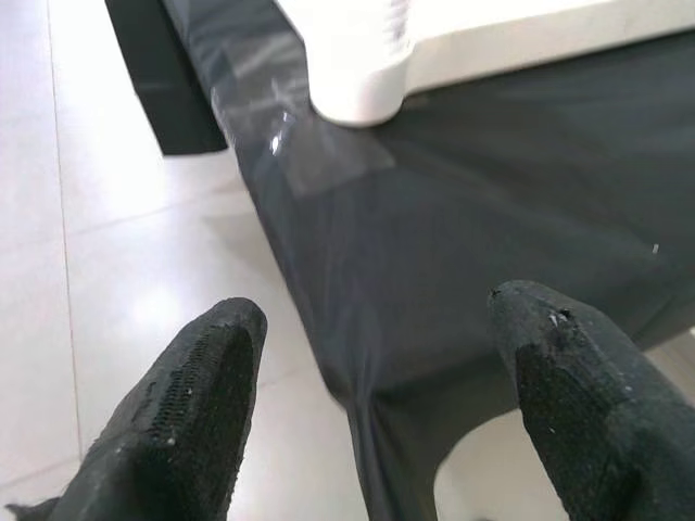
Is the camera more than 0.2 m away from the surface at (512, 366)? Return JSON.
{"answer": false}

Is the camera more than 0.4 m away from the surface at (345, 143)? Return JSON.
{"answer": false}

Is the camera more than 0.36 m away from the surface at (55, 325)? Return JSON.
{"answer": true}

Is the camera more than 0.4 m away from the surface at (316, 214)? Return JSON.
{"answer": false}

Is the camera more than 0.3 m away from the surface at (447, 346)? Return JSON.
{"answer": false}

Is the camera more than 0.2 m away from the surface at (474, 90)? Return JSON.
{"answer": true}

